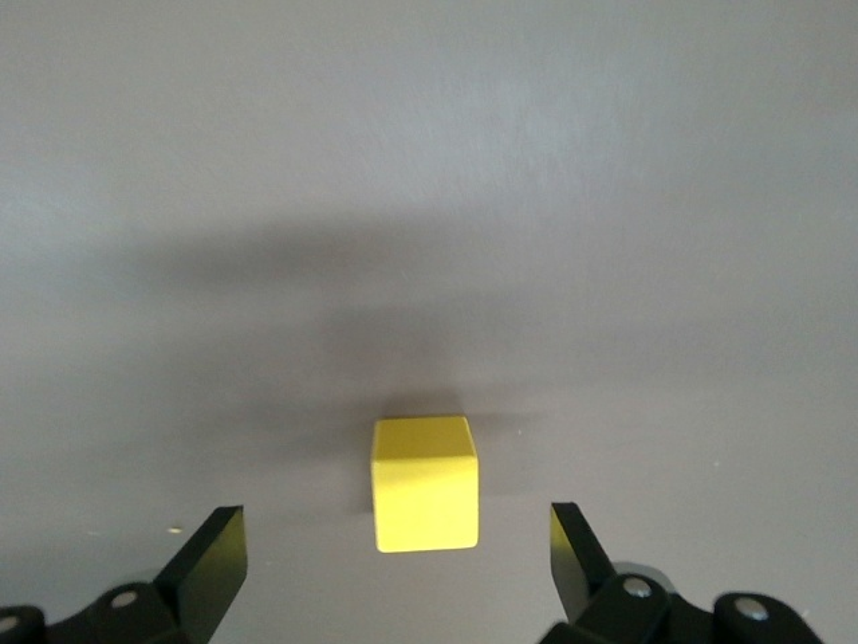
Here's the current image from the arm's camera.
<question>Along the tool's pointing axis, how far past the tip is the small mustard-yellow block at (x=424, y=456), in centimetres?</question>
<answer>7.9 cm or so.</answer>
